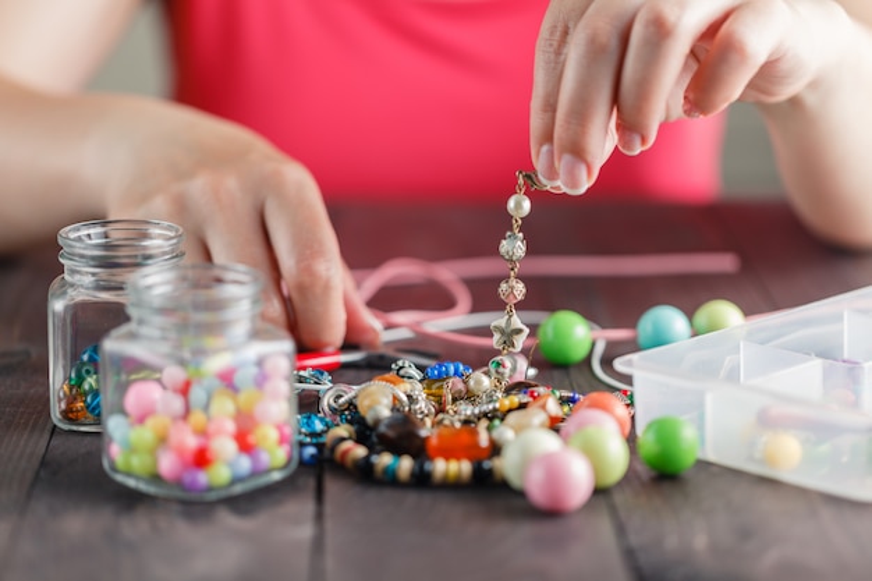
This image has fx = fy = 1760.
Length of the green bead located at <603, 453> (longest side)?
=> around 0.8 inches
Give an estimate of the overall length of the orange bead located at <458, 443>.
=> around 0.9 inches
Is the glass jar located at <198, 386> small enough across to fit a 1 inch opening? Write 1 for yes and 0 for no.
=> 0
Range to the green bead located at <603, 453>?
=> around 22.3 inches
